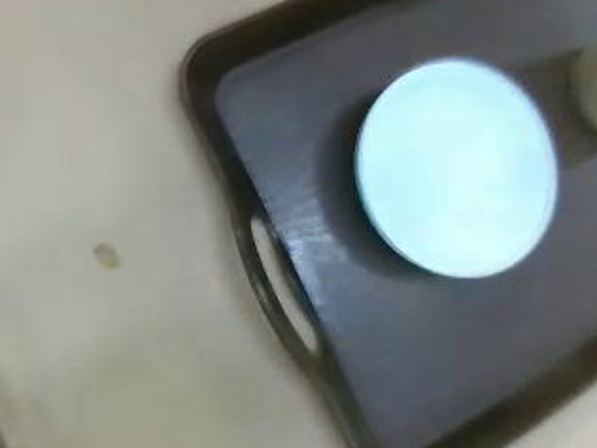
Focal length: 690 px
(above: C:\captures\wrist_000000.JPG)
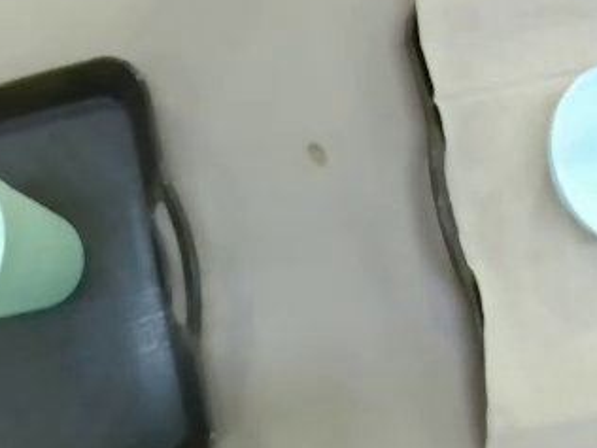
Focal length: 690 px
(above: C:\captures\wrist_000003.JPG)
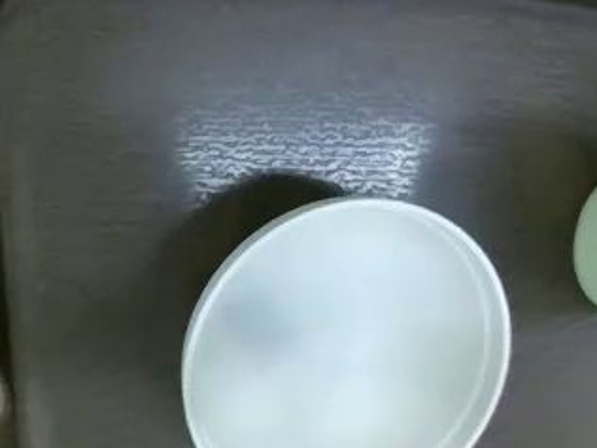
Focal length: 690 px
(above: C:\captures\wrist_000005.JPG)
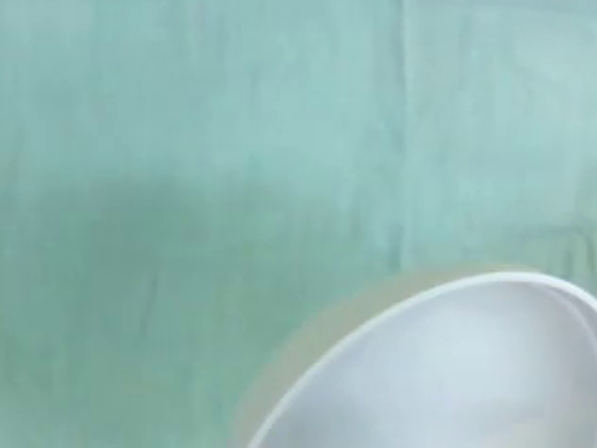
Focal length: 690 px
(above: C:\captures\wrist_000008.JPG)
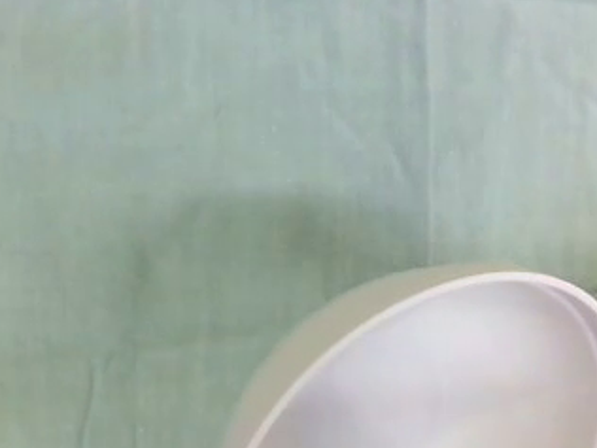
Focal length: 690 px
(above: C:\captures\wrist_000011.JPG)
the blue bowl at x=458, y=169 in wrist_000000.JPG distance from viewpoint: 389 millimetres
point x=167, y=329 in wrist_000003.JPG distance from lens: 435 millimetres
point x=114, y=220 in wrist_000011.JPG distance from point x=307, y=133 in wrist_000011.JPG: 66 millimetres
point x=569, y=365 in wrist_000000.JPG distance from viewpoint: 457 millimetres
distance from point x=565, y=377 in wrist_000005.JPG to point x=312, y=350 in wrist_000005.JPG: 159 millimetres
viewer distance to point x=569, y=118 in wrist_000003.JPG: 435 millimetres
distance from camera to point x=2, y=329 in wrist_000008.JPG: 276 millimetres
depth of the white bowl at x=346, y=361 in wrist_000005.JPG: 268 millimetres
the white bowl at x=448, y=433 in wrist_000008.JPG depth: 184 millimetres
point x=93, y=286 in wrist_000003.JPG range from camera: 434 millimetres
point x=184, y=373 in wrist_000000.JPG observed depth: 377 millimetres
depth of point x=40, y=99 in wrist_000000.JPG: 361 millimetres
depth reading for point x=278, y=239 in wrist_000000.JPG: 397 millimetres
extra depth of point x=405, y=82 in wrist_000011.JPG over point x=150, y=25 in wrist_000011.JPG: 30 millimetres
